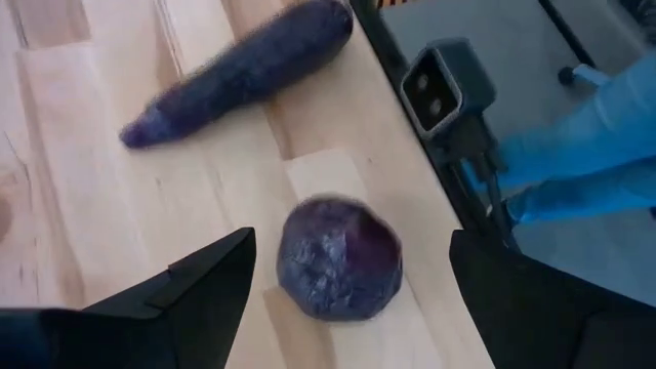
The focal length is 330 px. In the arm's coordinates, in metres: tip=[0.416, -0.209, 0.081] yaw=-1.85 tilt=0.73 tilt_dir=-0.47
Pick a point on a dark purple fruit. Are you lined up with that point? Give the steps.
Dark purple fruit: pixel (340, 267)
Where the gripper would land if it went straight down: (340, 261)
Error right in the picture ~ 0.001 m
Error up in the picture ~ -0.002 m
Picture right, in the arm's axes = (cos(yaw), sin(yaw)) = (cos(-1.85), sin(-1.85)) = (-0.276, -0.961)
Picture up, in the arm's axes = (-sin(yaw), cos(yaw)) = (0.961, -0.276)
Move = error right * picture right + error up * picture up = 0.001 * (-0.276, -0.961) + (-0.002) * (0.961, -0.276) = (-0.002, 0.000) m
Goal = tip + move = (0.416, -0.209) + (-0.002, 0.000) = (0.414, -0.209) m
Length of the move = sqrt((-0.002)**2 + 0.000**2) = 0.002 m
Lined up (within 0.02 m)? 0.002 < 0.02, so yes
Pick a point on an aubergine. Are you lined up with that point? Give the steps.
Aubergine: pixel (297, 42)
Where the gripper would land if it went straight down: (340, 261)
Error right in the picture ~ -0.023 m
Error up in the picture ~ 0.133 m
Picture right, in the arm's axes = (cos(yaw), sin(yaw)) = (cos(-1.85), sin(-1.85)) = (-0.276, -0.961)
Picture up, in the arm's axes = (-sin(yaw), cos(yaw)) = (0.961, -0.276)
Move = error right * picture right + error up * picture up = -0.023 * (-0.276, -0.961) + 0.133 * (0.961, -0.276) = (0.134, -0.015) m
Goal = tip + move = (0.416, -0.209) + (0.134, -0.015) = (0.550, -0.224) m
Length of the move = sqrt(0.134**2 + (-0.015)**2) = 0.135 m
Lined up (within 0.02 m)? 0.135 >= 0.02, so no
